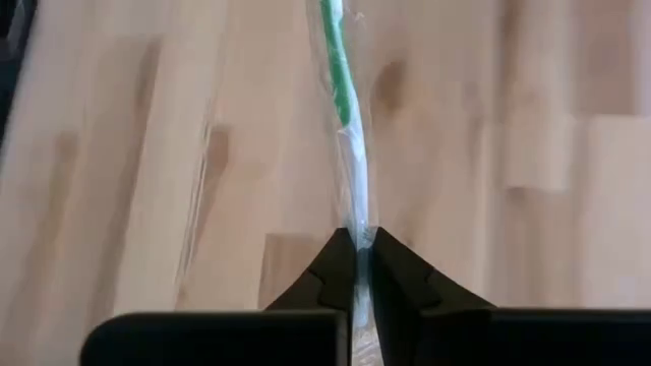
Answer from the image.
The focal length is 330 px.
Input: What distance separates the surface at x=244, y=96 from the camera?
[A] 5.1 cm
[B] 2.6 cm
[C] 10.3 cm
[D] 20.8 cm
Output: [D]
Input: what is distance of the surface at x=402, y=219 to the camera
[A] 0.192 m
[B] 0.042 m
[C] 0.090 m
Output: [A]
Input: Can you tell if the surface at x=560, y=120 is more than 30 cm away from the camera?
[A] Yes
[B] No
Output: [B]
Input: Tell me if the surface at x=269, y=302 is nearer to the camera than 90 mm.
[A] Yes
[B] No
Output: [B]
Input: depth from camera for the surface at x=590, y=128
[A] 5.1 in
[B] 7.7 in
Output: [B]
